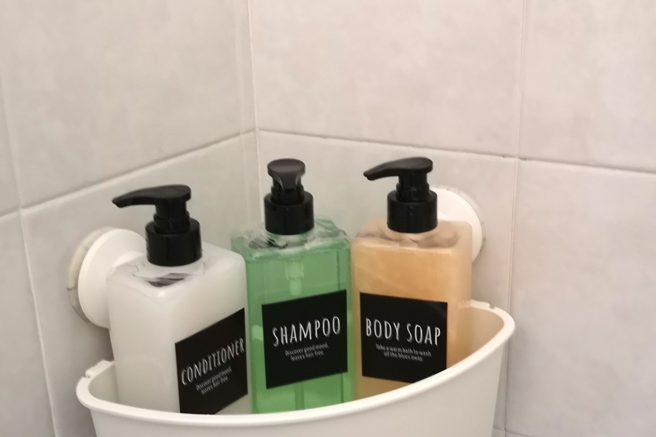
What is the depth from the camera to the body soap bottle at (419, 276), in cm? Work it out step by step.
Edges: (411, 156), (411, 382)
True size parallel to the image plane ≈ 14.7 cm
Apparent size = 382 − 156 = 226 px
Focal length ≈ 860 px
Distance = focal length × true size / apparent size = 860 × 14.7 / 226 = 55.9 cm
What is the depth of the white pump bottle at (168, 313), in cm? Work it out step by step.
Edges: (175, 185), (178, 412)
True size parallel to the image plane ≈ 13.7 cm
Apparent size = √((178 − 175)² + (412 − 185)²) = 227 px
Distance = focal length × true size / apparent size = 860 × 13.7 / 227 = 51.9 cm
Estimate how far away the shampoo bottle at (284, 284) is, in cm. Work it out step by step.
Edges: (280, 159), (312, 407)
True size parallel to the image plane ≈ 16.3 cm
Apparent size = √((312 − 280)² + (407 − 159)²) = 250 px
Distance = focal length × true size / apparent size = 860 × 16.3 / 250 = 56.1 cm
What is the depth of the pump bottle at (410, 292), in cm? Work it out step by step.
Edges: (409, 157), (407, 384)
True size parallel to the image plane ≈ 14.8 cm
Apparent size = √((409 − 407)² + (384 − 157)²) = 227 px
Distance = focal length × true size / apparent size = 860 × 14.8 / 227 = 56.1 cm
